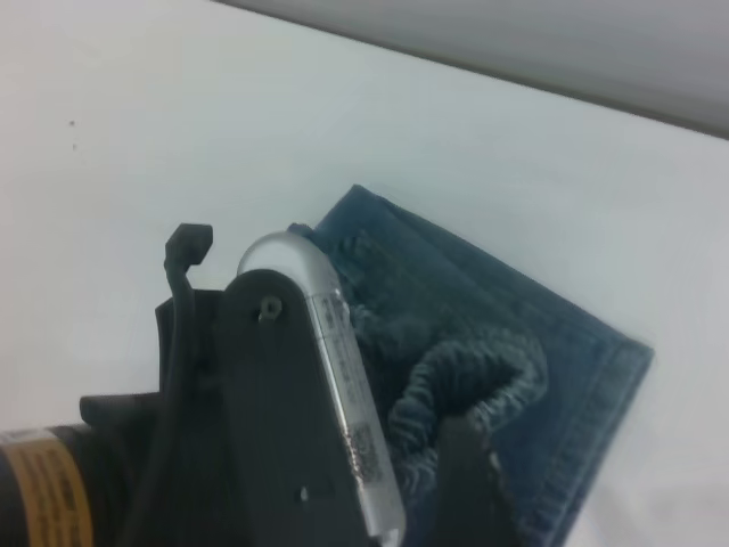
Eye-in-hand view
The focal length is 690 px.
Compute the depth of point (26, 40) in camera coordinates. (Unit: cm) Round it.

69

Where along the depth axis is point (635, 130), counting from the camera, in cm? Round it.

47

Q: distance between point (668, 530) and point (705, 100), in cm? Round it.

29

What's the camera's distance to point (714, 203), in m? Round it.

0.44

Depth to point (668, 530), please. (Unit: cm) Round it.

38

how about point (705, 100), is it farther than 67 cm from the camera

no

